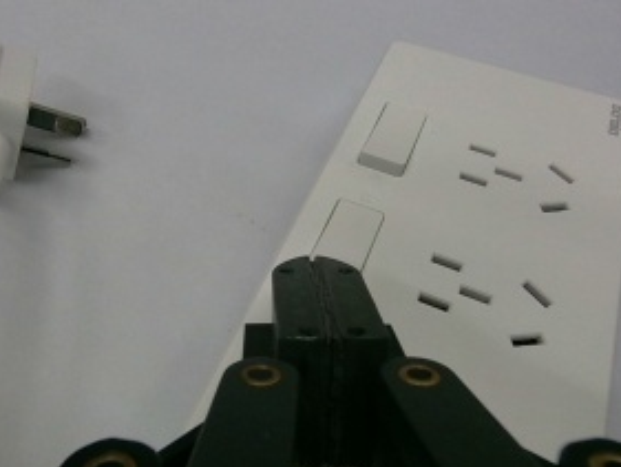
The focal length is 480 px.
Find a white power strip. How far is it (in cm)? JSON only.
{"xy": [469, 202], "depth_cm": 13.6}
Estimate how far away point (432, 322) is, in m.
0.118
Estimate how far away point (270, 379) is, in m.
0.071
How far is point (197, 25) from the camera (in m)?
0.217
